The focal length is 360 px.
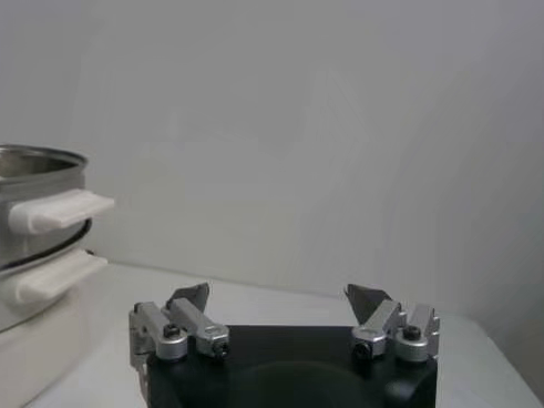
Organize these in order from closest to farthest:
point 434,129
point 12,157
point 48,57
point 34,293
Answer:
point 34,293
point 12,157
point 434,129
point 48,57

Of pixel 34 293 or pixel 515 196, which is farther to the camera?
pixel 515 196

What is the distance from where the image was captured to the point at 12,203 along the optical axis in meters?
0.277

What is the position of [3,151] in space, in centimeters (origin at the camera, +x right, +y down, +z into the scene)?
(-34.3, -6.7, 45.2)

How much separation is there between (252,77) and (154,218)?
0.290 meters

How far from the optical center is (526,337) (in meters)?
0.589

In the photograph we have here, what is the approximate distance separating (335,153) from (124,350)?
39.6 centimetres

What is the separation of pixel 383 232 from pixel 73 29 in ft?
1.958

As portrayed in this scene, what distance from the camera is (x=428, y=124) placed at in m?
0.533

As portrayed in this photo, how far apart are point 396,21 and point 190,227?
0.446 metres

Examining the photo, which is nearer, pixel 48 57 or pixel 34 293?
pixel 34 293

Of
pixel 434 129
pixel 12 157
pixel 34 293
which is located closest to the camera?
pixel 34 293

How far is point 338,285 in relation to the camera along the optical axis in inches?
23.90

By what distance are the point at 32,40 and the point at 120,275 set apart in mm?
417

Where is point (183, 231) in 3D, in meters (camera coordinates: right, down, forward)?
(-0.154, 0.047, 0.625)

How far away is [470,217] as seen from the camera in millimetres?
556

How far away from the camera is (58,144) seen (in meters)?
0.628

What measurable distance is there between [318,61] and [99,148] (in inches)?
15.53

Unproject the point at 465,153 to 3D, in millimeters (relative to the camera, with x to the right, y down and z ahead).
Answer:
(283, -73, 536)

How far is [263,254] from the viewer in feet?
2.012

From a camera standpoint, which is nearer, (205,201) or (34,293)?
(34,293)

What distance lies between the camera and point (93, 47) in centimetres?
58.1

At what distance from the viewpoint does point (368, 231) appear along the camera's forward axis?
0.581 meters
